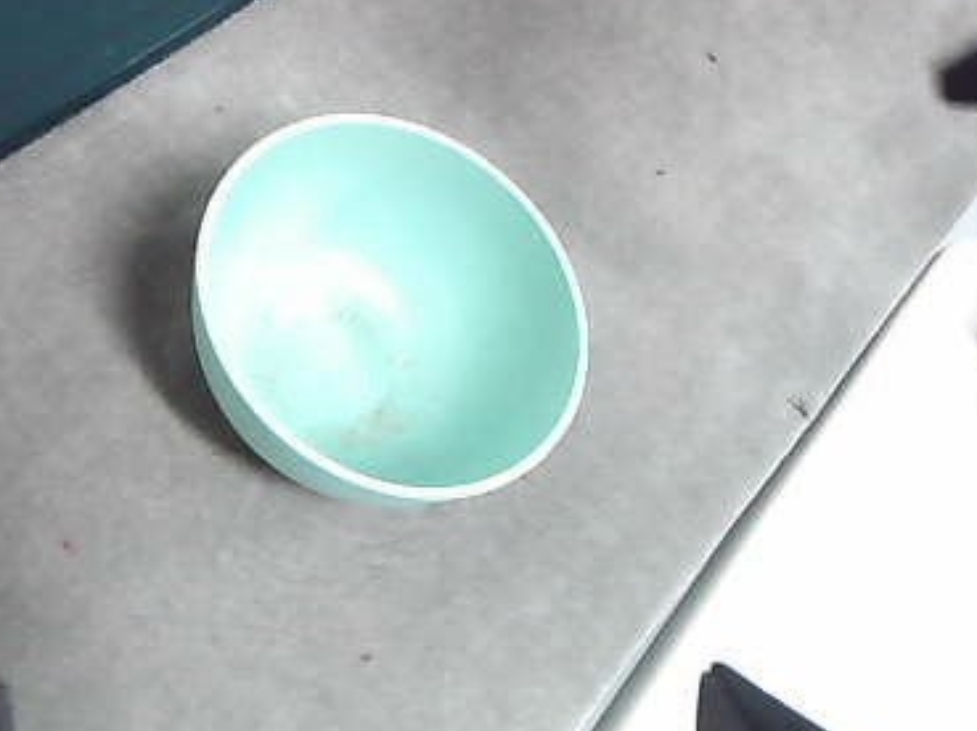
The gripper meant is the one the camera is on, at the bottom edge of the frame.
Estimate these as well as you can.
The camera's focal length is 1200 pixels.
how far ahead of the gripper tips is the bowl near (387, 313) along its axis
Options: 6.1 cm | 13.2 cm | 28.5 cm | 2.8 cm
28.5 cm
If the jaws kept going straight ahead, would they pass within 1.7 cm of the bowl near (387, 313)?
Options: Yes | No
No
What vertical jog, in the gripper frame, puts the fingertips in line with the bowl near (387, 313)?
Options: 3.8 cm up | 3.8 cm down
3.8 cm down
